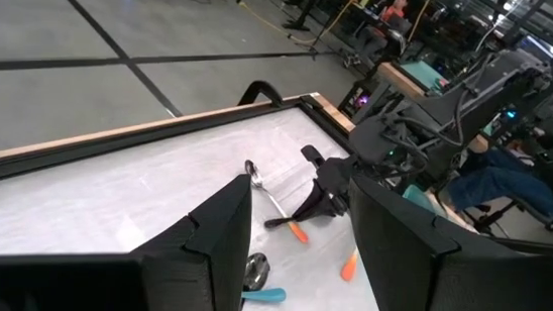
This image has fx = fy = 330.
1. In this image, is the teal-blue handle located at (272, 295) less than 30 inches from the tips of the fingers? Write 1 for yes and 0 for no.
1
